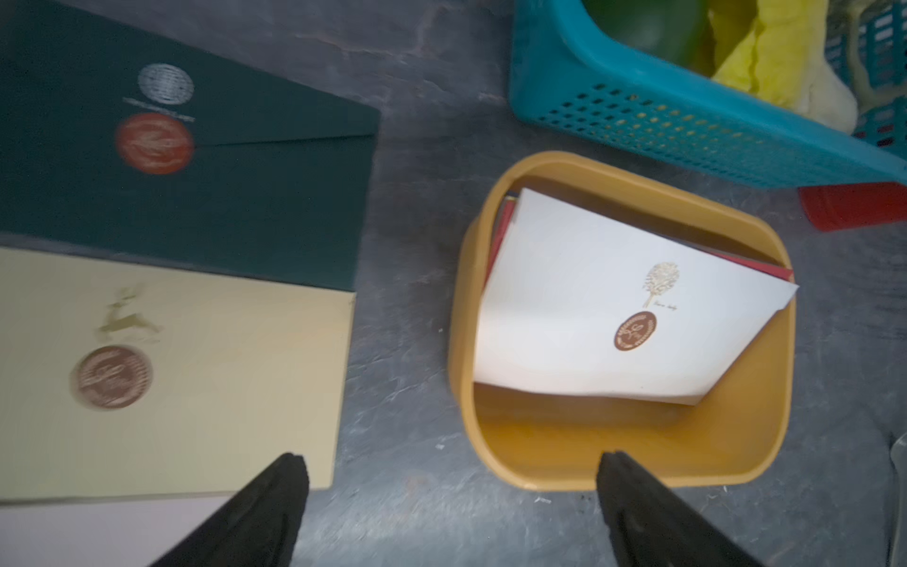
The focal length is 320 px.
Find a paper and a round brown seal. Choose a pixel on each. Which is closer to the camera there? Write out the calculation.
Paper: pixel (615, 312), depth ~ 19.4 cm
Round brown seal: pixel (115, 371), depth ~ 15.8 cm
Comparison: 15.8 < 19.4
Closer: round brown seal
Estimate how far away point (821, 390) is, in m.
0.339
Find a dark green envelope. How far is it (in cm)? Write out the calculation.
Pixel: (260, 209)
Edge pixels: (157, 258), (198, 50)
Apparent size = sqrt((198 - 157)**2 + (258 - 50)**2) = 212 px
Actual size ~ 10.7 cm
Distance from the camera = focal length * actual size / apparent size = 320 * 10.7 / 212 = 16.2 cm
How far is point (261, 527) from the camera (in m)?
0.076
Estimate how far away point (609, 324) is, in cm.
19.7
